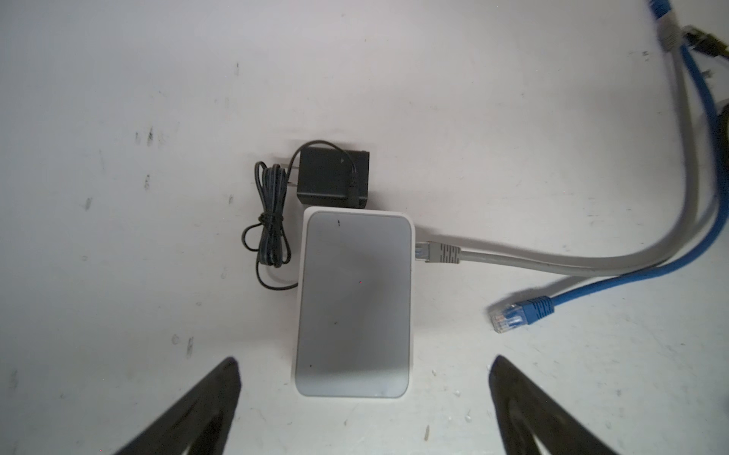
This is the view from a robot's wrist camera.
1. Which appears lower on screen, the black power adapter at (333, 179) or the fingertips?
the fingertips
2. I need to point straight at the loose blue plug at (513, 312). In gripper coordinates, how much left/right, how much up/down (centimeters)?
right by 11; down by 5
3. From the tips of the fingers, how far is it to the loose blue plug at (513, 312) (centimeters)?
14
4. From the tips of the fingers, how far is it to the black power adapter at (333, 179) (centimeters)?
11
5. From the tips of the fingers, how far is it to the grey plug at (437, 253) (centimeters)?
11
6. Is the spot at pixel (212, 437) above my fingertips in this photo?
no
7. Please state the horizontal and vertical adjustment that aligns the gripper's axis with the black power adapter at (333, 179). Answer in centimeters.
left by 2; up by 3
